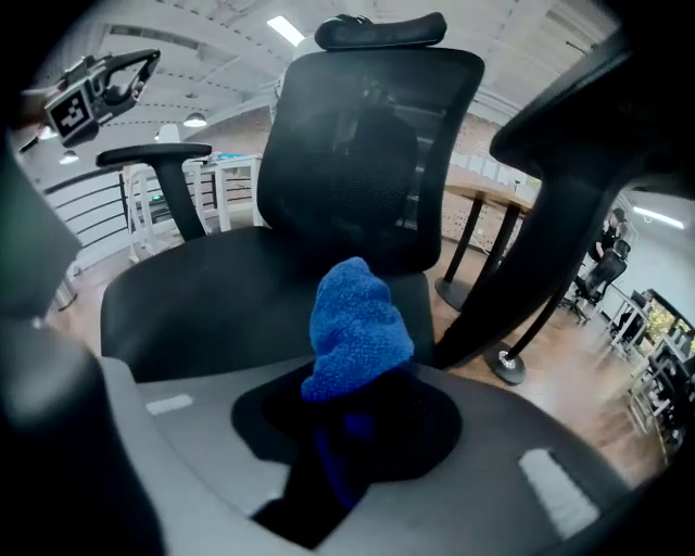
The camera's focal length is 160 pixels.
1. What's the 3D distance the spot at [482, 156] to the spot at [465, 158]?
Estimated: 0.28 m.
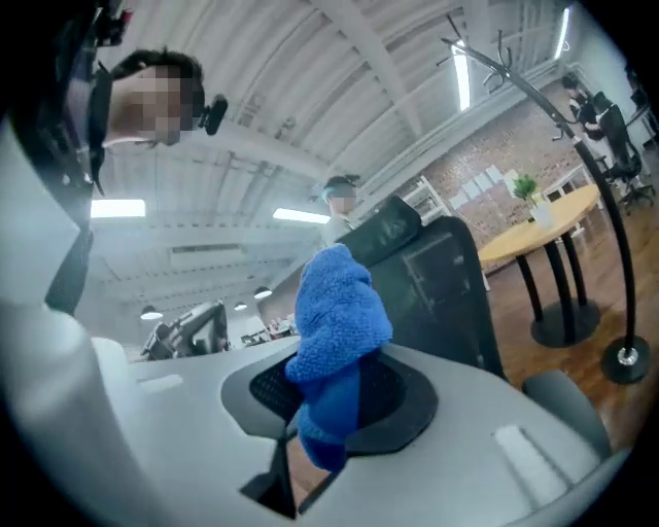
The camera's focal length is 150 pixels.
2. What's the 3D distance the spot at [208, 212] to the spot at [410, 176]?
Estimated: 3.25 m.
